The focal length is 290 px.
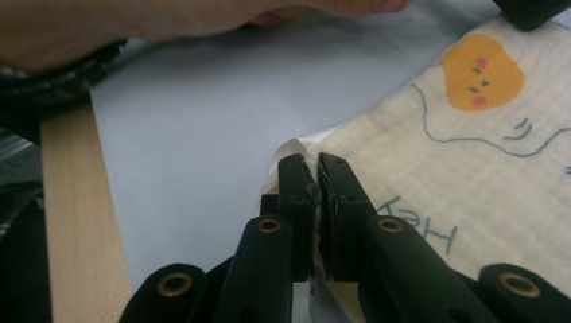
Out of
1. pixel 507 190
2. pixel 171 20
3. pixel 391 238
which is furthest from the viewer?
pixel 171 20

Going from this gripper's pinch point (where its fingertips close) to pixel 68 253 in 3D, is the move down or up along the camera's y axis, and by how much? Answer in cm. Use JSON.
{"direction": "down", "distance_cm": 3.8}

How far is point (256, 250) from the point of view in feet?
0.202

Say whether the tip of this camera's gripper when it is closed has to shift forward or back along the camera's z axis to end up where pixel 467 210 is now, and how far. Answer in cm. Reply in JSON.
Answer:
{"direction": "back", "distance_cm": 2.3}

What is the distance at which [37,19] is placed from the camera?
0.463 ft

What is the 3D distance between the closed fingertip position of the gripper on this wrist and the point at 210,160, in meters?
0.060

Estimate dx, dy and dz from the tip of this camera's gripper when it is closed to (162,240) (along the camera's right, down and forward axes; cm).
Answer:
(-6.6, 3.0, 2.3)

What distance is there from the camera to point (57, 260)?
5.47 inches

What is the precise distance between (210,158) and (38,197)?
217 millimetres

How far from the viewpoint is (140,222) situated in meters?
0.140

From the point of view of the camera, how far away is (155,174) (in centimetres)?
15.1

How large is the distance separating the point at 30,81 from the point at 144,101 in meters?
0.068

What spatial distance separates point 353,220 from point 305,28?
13.8 centimetres

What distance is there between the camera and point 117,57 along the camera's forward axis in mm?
186

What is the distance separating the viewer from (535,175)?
8.9 cm

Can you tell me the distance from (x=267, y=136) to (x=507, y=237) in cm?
10.4

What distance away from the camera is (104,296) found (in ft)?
0.413

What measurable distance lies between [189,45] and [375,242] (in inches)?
6.71

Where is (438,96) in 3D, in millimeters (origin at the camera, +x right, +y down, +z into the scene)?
(59, -25, 113)

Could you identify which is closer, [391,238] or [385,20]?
[391,238]

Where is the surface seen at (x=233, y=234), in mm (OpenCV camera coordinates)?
(-20, 29, 117)

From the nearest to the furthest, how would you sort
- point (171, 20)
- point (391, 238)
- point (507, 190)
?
point (391, 238), point (507, 190), point (171, 20)

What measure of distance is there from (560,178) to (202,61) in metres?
0.172

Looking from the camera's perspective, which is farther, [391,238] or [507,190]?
[507,190]

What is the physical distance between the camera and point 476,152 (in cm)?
9.7

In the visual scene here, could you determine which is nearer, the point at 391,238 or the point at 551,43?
the point at 391,238

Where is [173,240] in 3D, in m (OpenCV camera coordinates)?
(-0.052, 0.037, 0.135)
